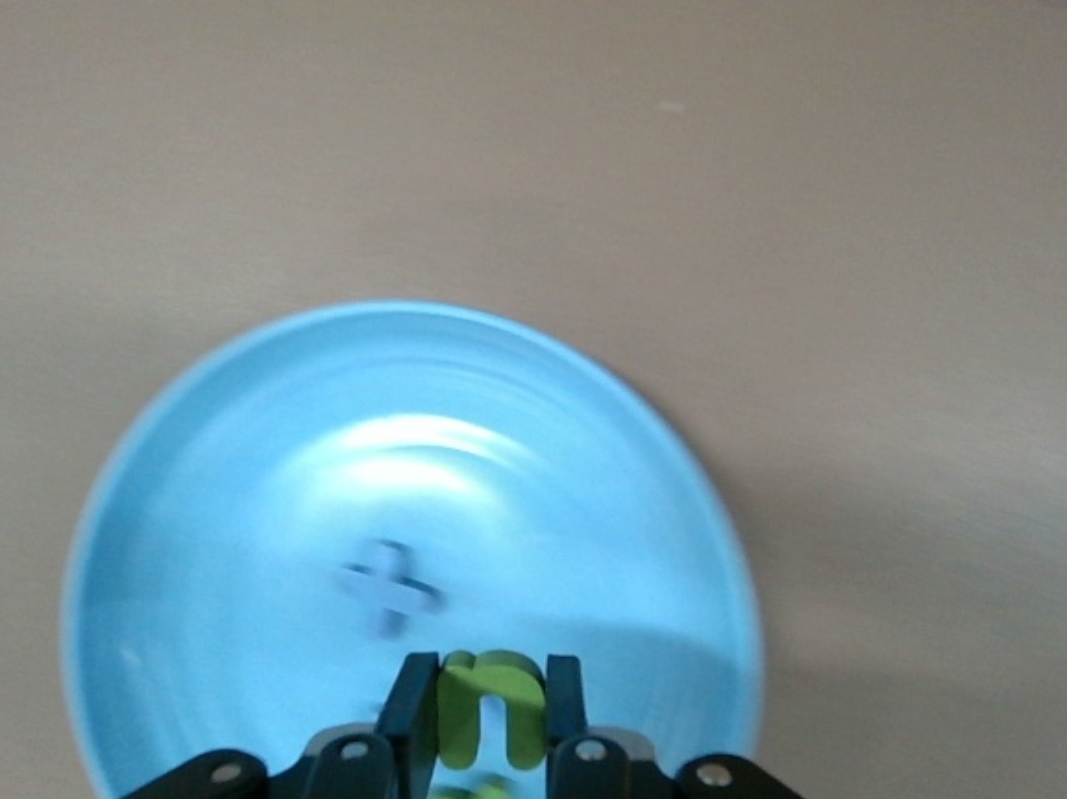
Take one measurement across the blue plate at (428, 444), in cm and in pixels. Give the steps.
Physical size: about 19.2 cm
Edge pixels: (71, 560), (730, 523)
Size in pixels = sqrt((730 - 71)^2 + (560 - 523)^2) = 660 px
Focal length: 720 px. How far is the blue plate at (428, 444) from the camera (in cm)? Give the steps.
Depth = focal length * physical size / size in pixels = 720 * 19.2 / 660 = 20.9 cm
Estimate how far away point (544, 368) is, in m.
0.203
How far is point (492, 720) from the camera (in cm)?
21.6
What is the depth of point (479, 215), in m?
0.223
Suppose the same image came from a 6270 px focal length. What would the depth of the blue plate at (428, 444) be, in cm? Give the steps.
Depth = focal length * physical size / size in pixels = 6270 * 19.2 / 660 = 182.4 cm
